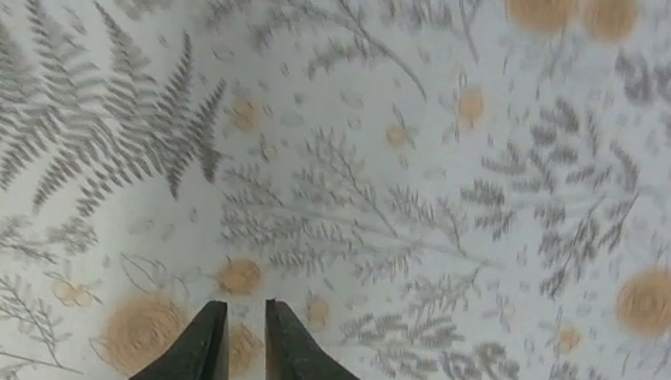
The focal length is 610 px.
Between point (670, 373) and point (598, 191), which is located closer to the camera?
point (598, 191)

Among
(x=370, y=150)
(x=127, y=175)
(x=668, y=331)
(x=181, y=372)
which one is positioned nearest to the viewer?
(x=181, y=372)

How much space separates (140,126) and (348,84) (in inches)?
4.10

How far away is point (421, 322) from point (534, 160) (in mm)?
104

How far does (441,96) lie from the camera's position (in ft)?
1.067

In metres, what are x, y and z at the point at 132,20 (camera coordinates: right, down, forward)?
(-0.095, -0.079, 0.282)

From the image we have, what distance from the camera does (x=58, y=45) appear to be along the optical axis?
0.273m

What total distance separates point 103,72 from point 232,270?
0.374 ft

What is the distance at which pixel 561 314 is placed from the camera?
13.94 inches

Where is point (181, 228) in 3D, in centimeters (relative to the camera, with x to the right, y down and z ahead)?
(-7.6, 1.9, 29.5)

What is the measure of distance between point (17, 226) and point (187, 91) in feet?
0.342

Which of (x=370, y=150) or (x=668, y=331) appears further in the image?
(x=668, y=331)

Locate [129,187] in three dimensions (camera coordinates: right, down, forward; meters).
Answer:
(-0.100, -0.002, 0.287)

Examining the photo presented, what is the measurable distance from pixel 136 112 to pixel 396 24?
5.30 inches

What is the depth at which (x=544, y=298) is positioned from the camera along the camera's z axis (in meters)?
0.350

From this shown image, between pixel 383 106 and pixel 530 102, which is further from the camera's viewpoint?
pixel 530 102

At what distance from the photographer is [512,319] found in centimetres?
34.6

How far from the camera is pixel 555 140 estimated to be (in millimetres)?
344

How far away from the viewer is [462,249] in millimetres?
335

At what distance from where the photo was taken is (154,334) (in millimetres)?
295

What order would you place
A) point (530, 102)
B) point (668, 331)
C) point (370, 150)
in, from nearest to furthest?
point (370, 150)
point (530, 102)
point (668, 331)

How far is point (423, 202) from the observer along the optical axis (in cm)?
32.7

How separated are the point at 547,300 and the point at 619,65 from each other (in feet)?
0.426
